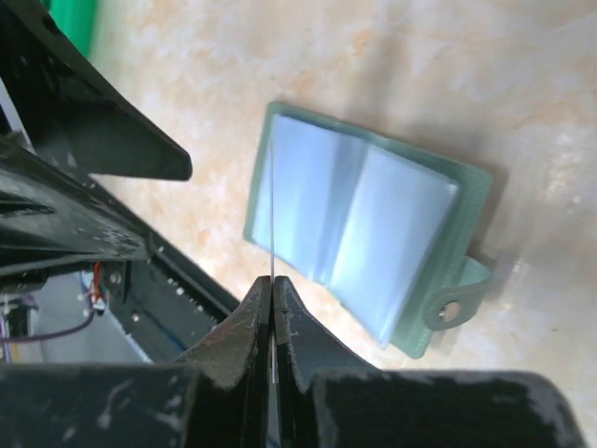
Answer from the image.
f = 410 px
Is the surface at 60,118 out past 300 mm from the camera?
No.

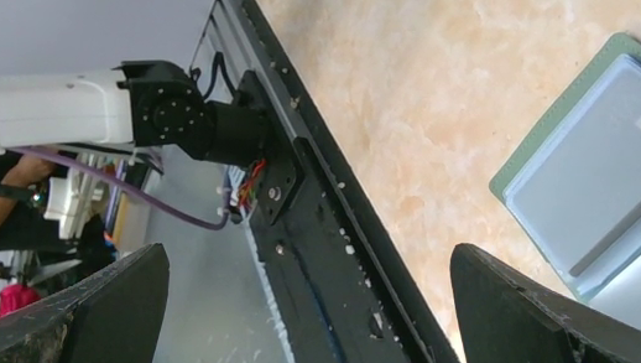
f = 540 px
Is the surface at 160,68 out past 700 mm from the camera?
No.

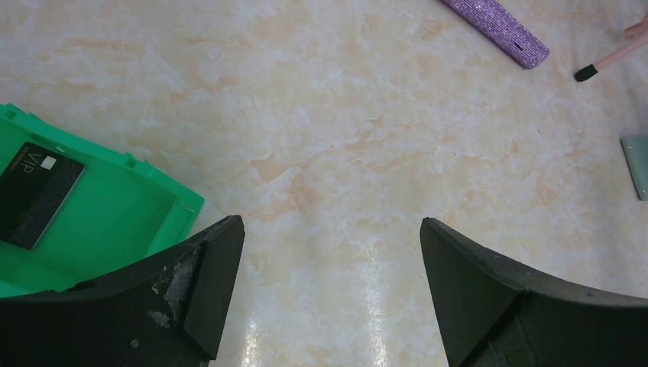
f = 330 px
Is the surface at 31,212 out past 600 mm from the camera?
No.

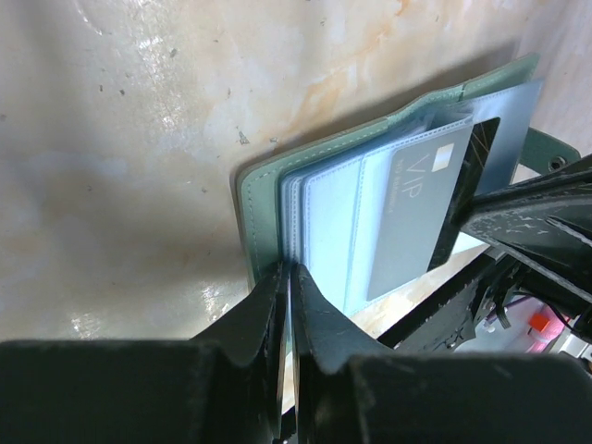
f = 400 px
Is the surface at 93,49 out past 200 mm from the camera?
No.

